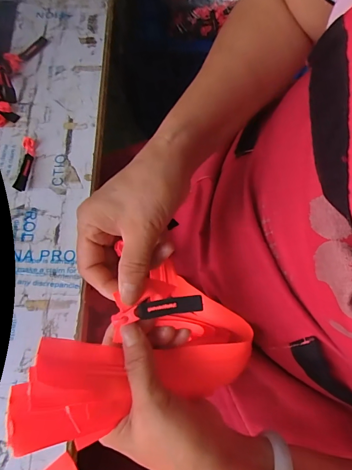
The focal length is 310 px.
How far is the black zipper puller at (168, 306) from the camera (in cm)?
22.8
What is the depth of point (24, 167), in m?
0.356
